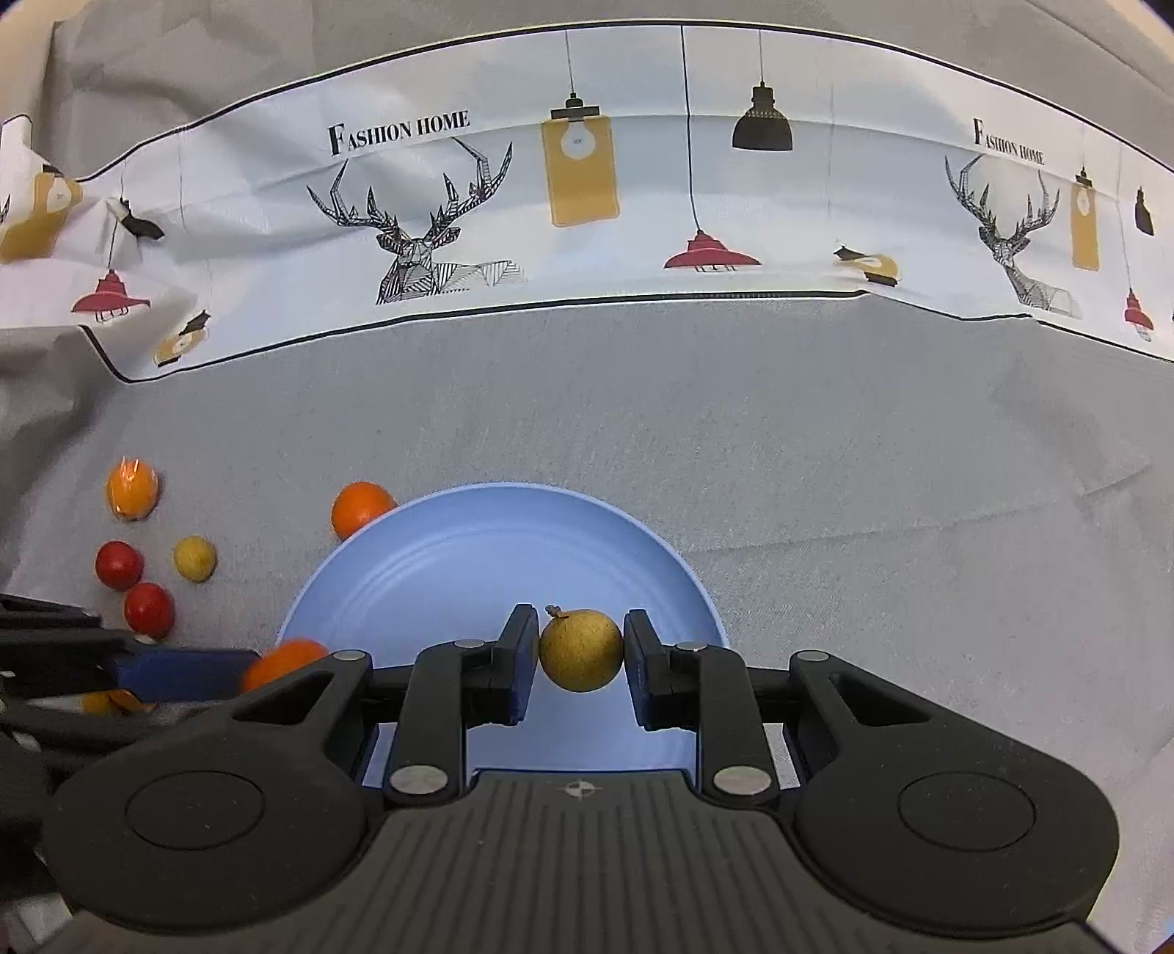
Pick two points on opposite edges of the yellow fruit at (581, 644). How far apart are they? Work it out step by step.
Physical size: about 2.1 cm
Endpoints: (577, 693), (585, 609)
Size in pixels = sqrt((585 - 577)^2 + (693 - 609)^2) = 84 px
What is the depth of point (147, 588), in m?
0.234
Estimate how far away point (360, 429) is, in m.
0.328
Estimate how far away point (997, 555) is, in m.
0.251
